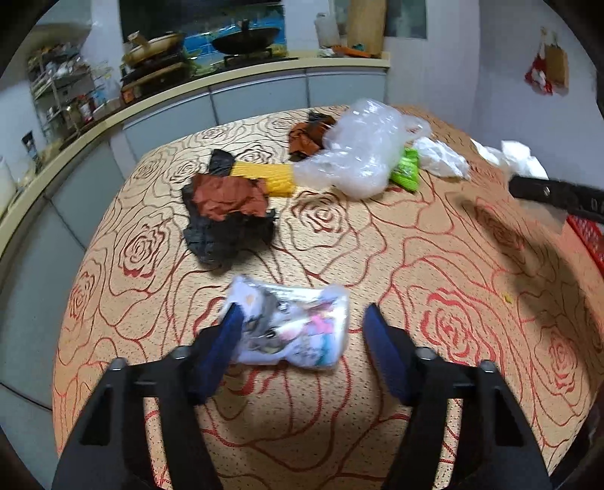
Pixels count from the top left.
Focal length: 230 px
For this image, is the camera closer to point column 434, row 138 or not, when compared with point column 136, row 350?
[A] No
[B] Yes
Answer: A
Does point column 152, row 106 sit beyond the 10 inches mark from the camera?
[A] Yes
[B] No
Answer: A
Which has the larger distance to the camera, point column 199, row 129 or point column 312, row 278?
[A] point column 199, row 129
[B] point column 312, row 278
Answer: A
Taking depth into account, what's the distance between point column 434, row 138 and point column 136, row 350?
[A] 18.2 inches
[B] 30.8 inches
[C] 52.3 inches
Answer: A
Where along the depth axis is point column 307, row 348, counting from the camera?
[A] 8.1 inches
[B] 4.1 inches
Answer: B
Please determine how far apart point column 307, row 348 and point column 312, row 278 are.
[A] 4.5 inches
[B] 2.3 inches
[C] 1.1 inches
[D] 0.6 inches
Answer: B
